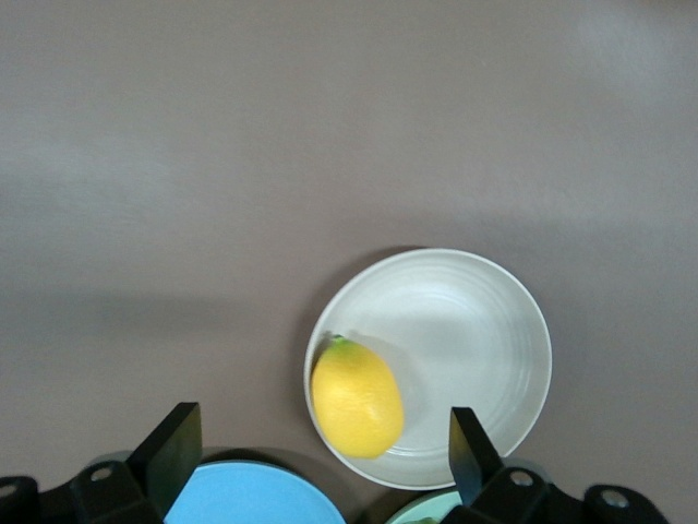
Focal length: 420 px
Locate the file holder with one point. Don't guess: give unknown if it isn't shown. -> unknown
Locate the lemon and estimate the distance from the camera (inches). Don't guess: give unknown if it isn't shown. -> 358,397, 11.3 inches
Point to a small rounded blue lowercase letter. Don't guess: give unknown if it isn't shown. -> unknown
